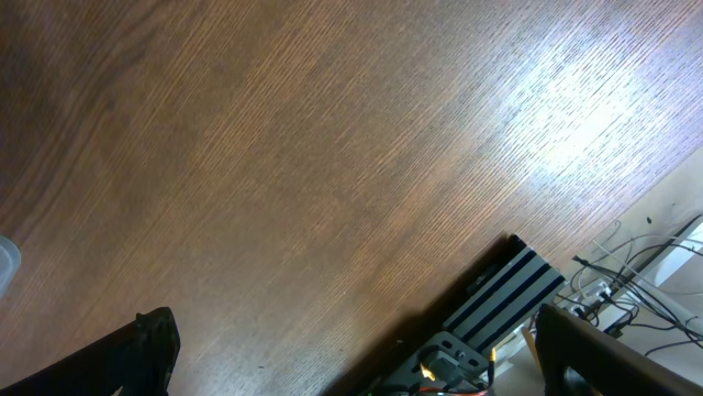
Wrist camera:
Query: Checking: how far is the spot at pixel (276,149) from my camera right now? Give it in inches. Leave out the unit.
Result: 11
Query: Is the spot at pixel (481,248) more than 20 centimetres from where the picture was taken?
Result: yes
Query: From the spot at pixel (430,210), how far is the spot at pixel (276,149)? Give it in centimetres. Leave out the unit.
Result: 14
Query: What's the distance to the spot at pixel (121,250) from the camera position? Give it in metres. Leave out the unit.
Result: 0.31
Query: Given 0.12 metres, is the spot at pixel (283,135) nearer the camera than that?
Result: no
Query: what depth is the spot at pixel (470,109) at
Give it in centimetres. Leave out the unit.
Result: 27
